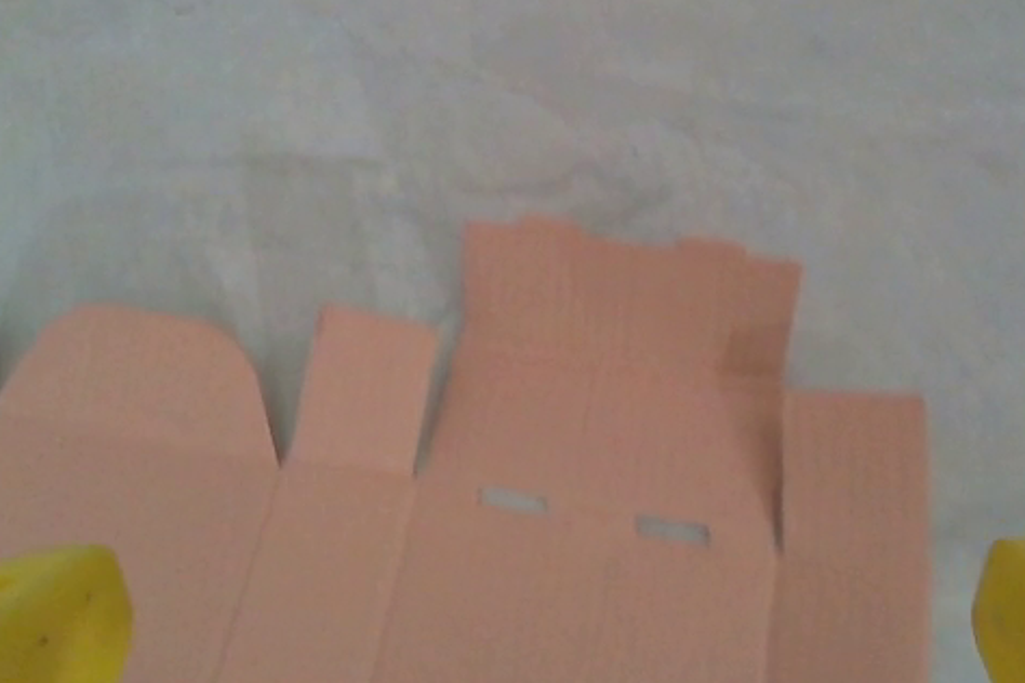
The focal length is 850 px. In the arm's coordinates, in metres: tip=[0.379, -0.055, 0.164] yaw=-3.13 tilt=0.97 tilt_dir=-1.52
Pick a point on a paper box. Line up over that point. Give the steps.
Paper box: pixel (578, 567)
Spot straight below the gripper: (578, 679)
Gap right in the image ~ 0.000 m
Gap up in the image ~ 0.028 m
Image right, in the arm's axes = (cos(yaw), sin(yaw)) = (cos(-3.13), sin(-3.13)) = (-1.000, -0.012)
Image up, in the arm's axes = (-sin(yaw), cos(yaw)) = (0.012, -1.000)
Move = gap right * image right + gap up * image up = 0.000 * (-1.000, -0.012) + 0.028 * (0.012, -1.000) = (0.000, -0.028) m
New position = tip + move = (0.379, -0.055) + (0.000, -0.028) = (0.379, -0.083) m
Distance to move = sqrt(0.000**2 + (-0.028)**2) = 0.028 m
Already lined up (within 0.02 m)? 0.028 >= 0.02, so no
